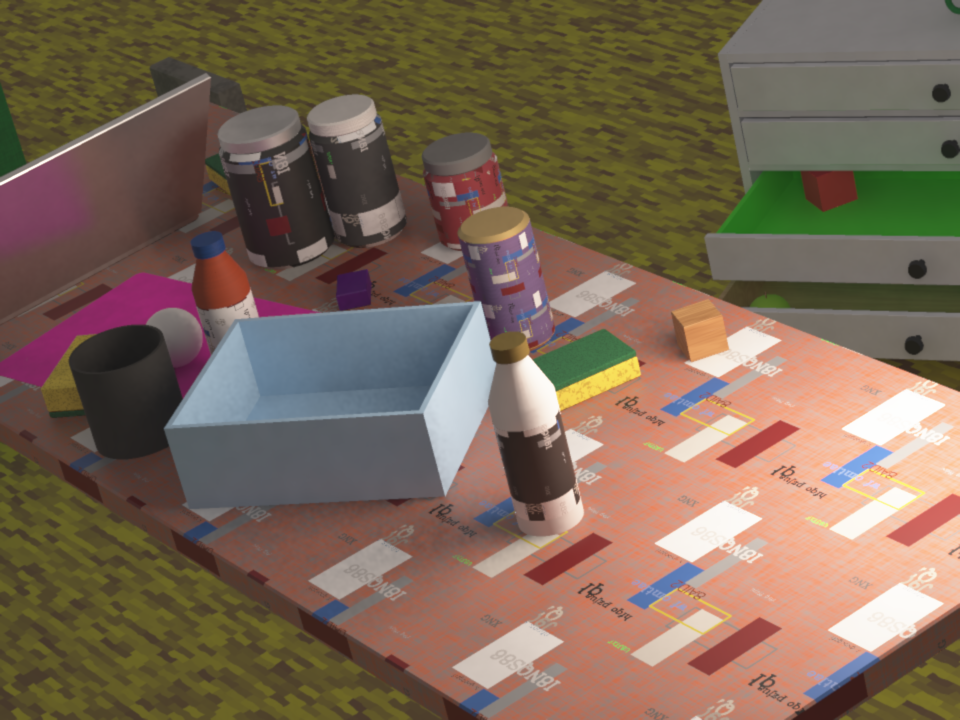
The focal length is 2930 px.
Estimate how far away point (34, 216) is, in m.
2.877
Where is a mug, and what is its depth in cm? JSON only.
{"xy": [126, 389], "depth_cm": 261.5}
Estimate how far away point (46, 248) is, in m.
2.929
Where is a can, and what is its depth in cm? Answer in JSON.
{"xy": [507, 274], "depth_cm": 261.8}
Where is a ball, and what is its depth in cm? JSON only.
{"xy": [179, 334], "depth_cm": 275.5}
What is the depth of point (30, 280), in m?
2.947
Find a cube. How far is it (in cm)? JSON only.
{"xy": [700, 330], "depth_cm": 256.6}
